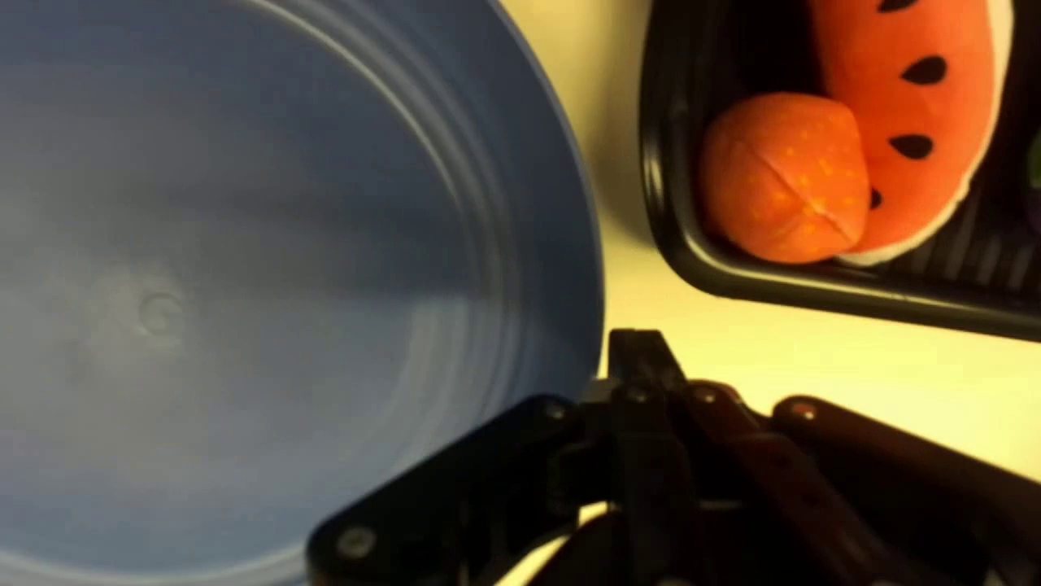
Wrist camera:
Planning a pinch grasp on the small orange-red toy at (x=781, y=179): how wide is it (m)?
The physical width of the small orange-red toy at (x=781, y=179) comes out to 0.048 meters.
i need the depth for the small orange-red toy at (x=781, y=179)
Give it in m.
The small orange-red toy at (x=781, y=179) lies at roughly 0.162 meters from the camera.
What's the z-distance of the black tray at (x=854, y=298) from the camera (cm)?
The camera is separated from the black tray at (x=854, y=298) by 20.6 centimeters.
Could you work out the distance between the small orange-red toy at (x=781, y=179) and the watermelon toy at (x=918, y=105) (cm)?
The distance separating the small orange-red toy at (x=781, y=179) and the watermelon toy at (x=918, y=105) is roughly 5.0 centimeters.
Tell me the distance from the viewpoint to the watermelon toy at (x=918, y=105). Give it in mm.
The camera is separated from the watermelon toy at (x=918, y=105) by 171 millimeters.
